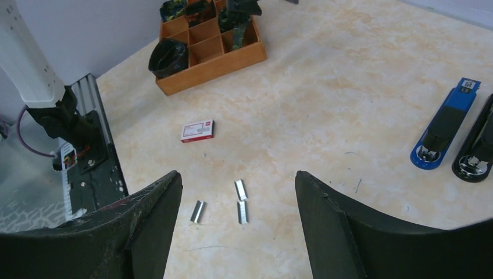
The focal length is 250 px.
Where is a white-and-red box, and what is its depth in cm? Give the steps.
Pixel: (197, 131)
Endpoints: (181, 134), (213, 128)
Apparent size = √((213 − 181)² + (134 − 128)²) = 33 px
Actual size ≈ 6.9 cm
Depth = focal length × actual size ÷ apparent size = 250 × 6.9 ÷ 33 = 52.3 cm
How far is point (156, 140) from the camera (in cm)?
54.5
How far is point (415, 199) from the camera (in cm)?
33.1
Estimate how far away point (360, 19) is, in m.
0.552
